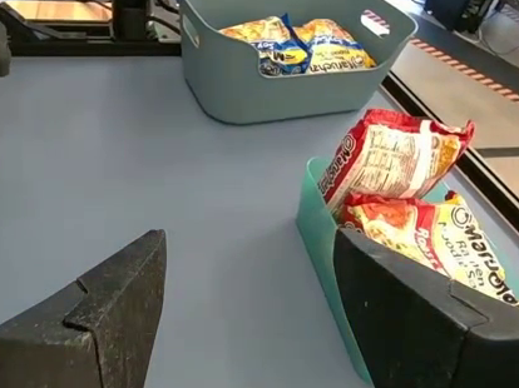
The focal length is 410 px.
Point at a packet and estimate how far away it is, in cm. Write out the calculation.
Pixel: (398, 152)
Edges: (327, 167), (471, 137)
Apparent span = sqrt((471 - 327)^2 + (167 - 137)^2) = 147 px
True span: about 11.7 cm
Depth = focal length * true span / apparent span = 410 * 11.7 / 147 = 32.6 cm
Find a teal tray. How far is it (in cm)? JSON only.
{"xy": [315, 220], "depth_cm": 35.4}
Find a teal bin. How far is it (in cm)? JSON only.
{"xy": [226, 0], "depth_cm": 59.1}
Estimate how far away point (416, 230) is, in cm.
30.8
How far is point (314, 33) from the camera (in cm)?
56.9
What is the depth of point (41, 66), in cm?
53.4
